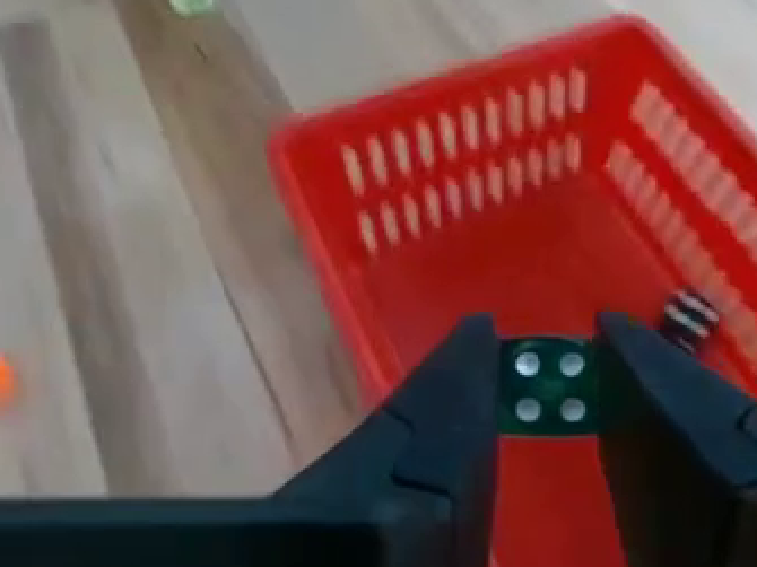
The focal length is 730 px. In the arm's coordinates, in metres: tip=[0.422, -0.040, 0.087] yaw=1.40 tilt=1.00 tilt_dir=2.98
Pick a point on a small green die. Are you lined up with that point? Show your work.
Small green die: pixel (547, 380)
Where the gripper would land if it went straight down: (527, 507)
Error right in the picture ~ -0.001 m
Error up in the picture ~ -0.010 m (as if seen from straight overhead; perspective puts the point's pixel above the landing spot)
Picture right, in the arm's axes = (cos(yaw), sin(yaw)) = (cos(1.40), sin(1.40)) = (0.170, 0.985)
Picture up, in the arm's axes = (-sin(yaw), cos(yaw)) = (-0.985, 0.170)
Move = error right * picture right + error up * picture up = -0.001 * (0.170, 0.985) + (-0.010) * (-0.985, 0.170) = (0.010, -0.003) m
New position = tip + move = (0.422, -0.040) + (0.010, -0.003) = (0.432, -0.043) m
Distance to move = sqrt(0.010**2 + (-0.003)**2) = 0.010 m
Lined up (within 0.02 m)? 0.010 < 0.02, so yes
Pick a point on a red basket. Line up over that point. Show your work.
Red basket: pixel (649, 236)
Where the gripper would land if it went straight down: (527, 507)
Error right in the picture ~ 0.040 m
Error up in the picture ~ 0.079 m
Picture right, in the arm's axes = (cos(yaw), sin(yaw)) = (cos(1.40), sin(1.40)) = (0.170, 0.985)
Picture up, in the arm's axes = (-sin(yaw), cos(yaw)) = (-0.985, 0.170)
Move = error right * picture right + error up * picture up = 0.040 * (0.170, 0.985) + 0.079 * (-0.985, 0.170) = (-0.071, 0.053) m
New position = tip + move = (0.422, -0.040) + (-0.071, 0.053) = (0.351, 0.013) m
Distance to move = sqrt((-0.071)**2 + 0.053**2) = 0.089 m
Lined up already (within 0.02 m)? 0.089 >= 0.02, so no
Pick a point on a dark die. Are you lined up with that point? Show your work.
Dark die: pixel (688, 319)
Where the gripper would land if it went straight down: (527, 507)
Error right in the picture ~ 0.046 m
Error up in the picture ~ 0.046 m
Picture right, in the arm's axes = (cos(yaw), sin(yaw)) = (cos(1.40), sin(1.40)) = (0.170, 0.985)
Picture up, in the arm's axes = (-sin(yaw), cos(yaw)) = (-0.985, 0.170)
Move = error right * picture right + error up * picture up = 0.046 * (0.170, 0.985) + 0.046 * (-0.985, 0.170) = (-0.037, 0.053) m
New position = tip + move = (0.422, -0.040) + (-0.037, 0.053) = (0.385, 0.013) m
Distance to move = sqrt((-0.037)**2 + 0.053**2) = 0.065 m
Lined up (within 0.02 m)? 0.065 >= 0.02, so no
